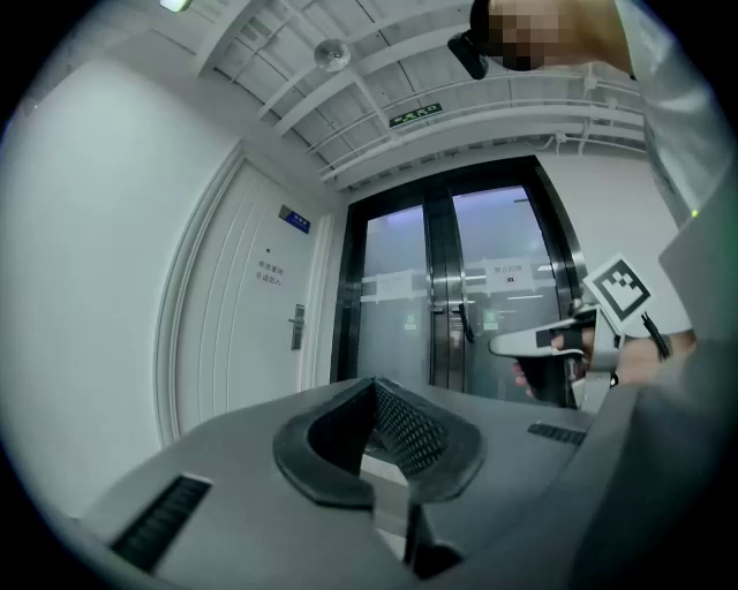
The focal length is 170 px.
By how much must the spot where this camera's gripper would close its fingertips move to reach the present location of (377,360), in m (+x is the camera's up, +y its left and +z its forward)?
(-0.497, -0.056, 1.251)

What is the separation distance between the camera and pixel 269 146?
997 mm

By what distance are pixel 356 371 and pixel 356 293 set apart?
0.706 m

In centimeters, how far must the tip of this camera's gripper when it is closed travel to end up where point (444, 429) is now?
6.0

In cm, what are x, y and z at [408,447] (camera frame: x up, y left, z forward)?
(-7.6, -1.9, 6.7)

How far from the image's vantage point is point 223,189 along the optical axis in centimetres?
76.7

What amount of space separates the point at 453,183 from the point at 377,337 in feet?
4.954

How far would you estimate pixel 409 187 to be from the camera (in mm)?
1487

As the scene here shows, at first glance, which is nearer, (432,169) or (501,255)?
(501,255)

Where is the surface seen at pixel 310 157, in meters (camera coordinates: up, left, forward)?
(1.277, 0.555, 1.355)

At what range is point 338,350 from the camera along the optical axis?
4.815 feet

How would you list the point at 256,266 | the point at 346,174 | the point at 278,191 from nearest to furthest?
the point at 256,266, the point at 278,191, the point at 346,174

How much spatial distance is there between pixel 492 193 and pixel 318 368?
79.07 inches

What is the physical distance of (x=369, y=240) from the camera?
172.2 cm

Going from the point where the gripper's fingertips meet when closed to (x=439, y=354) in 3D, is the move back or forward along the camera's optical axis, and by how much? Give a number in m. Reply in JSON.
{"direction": "forward", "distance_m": 0.983}

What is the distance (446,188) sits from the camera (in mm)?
1343

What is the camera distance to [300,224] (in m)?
1.309

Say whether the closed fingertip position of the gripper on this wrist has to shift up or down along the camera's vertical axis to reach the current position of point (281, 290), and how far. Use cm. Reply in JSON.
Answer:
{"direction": "up", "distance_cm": 6.4}

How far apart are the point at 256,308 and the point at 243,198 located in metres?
0.725

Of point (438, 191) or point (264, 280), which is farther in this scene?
point (438, 191)

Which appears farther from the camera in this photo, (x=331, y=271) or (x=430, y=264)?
(x=331, y=271)

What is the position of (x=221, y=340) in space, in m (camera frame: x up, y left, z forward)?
(-0.269, 0.825, 0.786)

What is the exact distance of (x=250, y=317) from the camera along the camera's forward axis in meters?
0.947

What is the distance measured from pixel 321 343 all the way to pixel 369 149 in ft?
5.748

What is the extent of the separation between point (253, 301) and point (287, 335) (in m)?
0.345

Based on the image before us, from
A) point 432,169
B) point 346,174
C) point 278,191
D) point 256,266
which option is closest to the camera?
point 256,266

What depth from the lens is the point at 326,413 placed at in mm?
65
